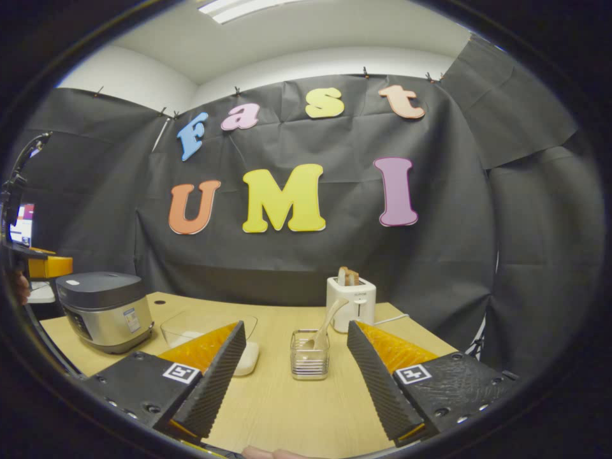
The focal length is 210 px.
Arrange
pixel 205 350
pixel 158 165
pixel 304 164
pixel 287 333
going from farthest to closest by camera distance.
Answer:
pixel 158 165 → pixel 304 164 → pixel 287 333 → pixel 205 350

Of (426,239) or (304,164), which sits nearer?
(426,239)

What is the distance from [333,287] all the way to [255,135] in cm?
87.9

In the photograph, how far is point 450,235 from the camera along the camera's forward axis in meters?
0.696

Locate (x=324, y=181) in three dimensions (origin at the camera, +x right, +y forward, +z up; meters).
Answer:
(0.077, 0.822, 0.221)

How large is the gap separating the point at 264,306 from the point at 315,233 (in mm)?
400

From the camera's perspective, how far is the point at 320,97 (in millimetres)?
909

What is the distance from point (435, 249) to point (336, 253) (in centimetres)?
40.3

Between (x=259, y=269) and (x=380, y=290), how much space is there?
503 millimetres

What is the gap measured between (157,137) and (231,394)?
1608 mm

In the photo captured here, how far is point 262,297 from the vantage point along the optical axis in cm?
82.6

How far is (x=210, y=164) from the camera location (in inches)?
38.73

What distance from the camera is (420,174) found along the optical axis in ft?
2.403

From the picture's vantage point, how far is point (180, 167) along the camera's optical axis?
1.011m

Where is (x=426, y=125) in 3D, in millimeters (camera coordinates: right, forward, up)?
(554, 738, 558)

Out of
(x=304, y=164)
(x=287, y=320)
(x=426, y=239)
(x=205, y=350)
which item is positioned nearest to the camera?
(x=205, y=350)

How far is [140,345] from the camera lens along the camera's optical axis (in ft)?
1.040

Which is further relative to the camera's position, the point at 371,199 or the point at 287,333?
the point at 371,199

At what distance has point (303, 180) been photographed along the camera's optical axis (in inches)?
33.22

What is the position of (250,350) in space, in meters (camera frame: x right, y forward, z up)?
(-0.120, 0.379, -0.302)

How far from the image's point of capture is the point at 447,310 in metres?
0.644

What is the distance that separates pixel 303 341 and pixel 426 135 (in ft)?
3.226
